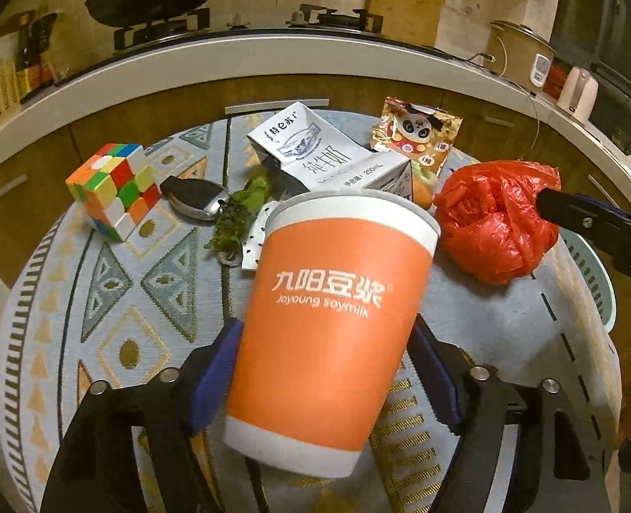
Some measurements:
> What depth does the camera see the spot at pixel (421, 100) at? Give it in m. Format: JSON
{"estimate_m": 0.375}
> The spot at pixel (310, 416) — depth? Give it in m. Format: JSON
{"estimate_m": 0.073}
> Compute the depth of the spot at pixel (518, 118) in camera coordinates. Give it in m. Format: JSON
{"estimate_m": 0.454}
> Tell me the distance between the camera and the spot at pixel (306, 141). Give it in m. Format: JSON
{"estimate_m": 0.187}
> closest to cam between the spot at pixel (317, 298) and the spot at pixel (555, 301)? Format: JSON
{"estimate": "spot at pixel (317, 298)"}
